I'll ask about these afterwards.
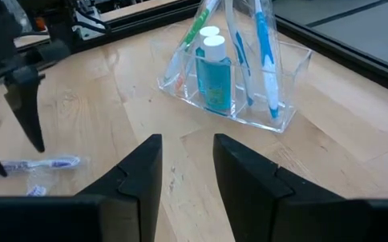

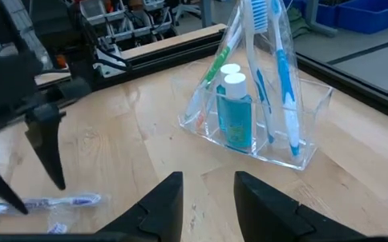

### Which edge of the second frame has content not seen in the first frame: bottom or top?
top

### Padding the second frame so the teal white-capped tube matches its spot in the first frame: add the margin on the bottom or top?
bottom

